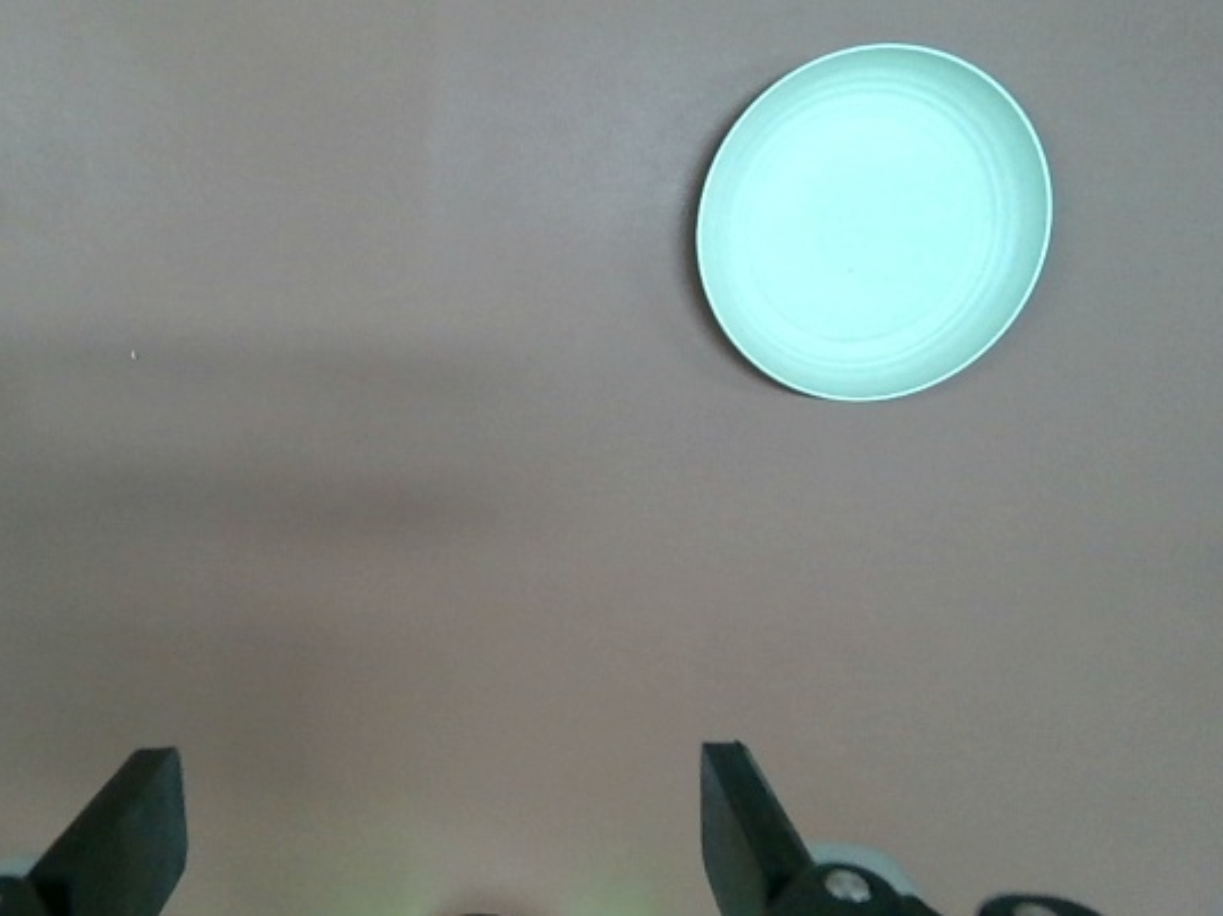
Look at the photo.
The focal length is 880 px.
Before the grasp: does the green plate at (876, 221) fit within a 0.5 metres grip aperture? yes
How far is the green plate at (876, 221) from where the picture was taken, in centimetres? 58.4 centimetres
